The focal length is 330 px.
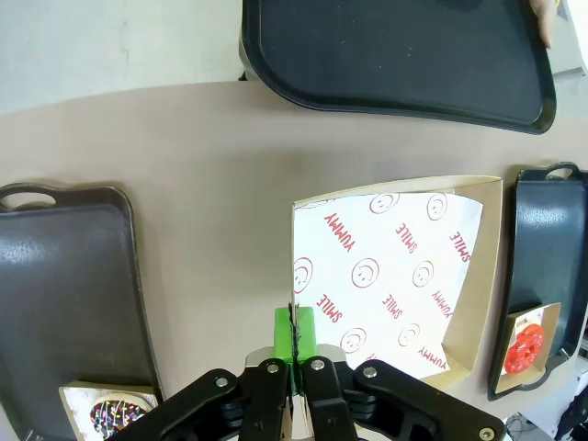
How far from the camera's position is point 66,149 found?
0.998ft

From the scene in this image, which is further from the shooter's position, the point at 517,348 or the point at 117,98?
the point at 517,348

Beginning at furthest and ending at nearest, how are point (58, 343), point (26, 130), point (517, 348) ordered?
point (517, 348)
point (58, 343)
point (26, 130)

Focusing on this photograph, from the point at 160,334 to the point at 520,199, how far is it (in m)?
0.523

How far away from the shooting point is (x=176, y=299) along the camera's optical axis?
1.140 feet

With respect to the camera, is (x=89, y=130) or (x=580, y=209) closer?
(x=89, y=130)

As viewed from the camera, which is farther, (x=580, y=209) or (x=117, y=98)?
(x=580, y=209)

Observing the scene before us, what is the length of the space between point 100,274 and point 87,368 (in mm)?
133

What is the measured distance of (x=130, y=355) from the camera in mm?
342

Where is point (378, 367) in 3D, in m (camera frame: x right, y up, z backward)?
(0.025, -0.042, -0.090)

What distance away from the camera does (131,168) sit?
1.057 feet

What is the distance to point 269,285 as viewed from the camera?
14.33 inches

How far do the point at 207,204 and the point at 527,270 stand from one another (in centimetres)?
48.1

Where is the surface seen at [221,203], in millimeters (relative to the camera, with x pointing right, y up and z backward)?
(-75, 23, -344)

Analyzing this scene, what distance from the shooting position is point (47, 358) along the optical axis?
1.055 ft

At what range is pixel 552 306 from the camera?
423 millimetres

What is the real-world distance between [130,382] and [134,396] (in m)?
0.032

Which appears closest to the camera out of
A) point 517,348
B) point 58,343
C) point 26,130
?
point 26,130

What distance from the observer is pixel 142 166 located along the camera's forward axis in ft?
1.064

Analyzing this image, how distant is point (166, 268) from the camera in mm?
342

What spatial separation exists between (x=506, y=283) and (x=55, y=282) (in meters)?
0.609

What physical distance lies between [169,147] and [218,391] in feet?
0.968

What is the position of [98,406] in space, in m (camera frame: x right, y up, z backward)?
(-0.233, -0.217, -0.307)
